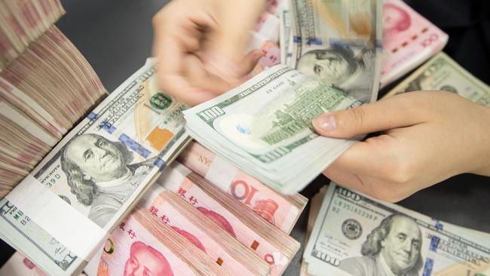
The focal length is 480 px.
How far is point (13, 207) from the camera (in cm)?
35.8
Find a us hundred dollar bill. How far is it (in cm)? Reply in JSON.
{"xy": [271, 127], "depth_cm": 34.1}
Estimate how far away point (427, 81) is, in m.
0.48
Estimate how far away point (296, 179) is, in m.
0.29
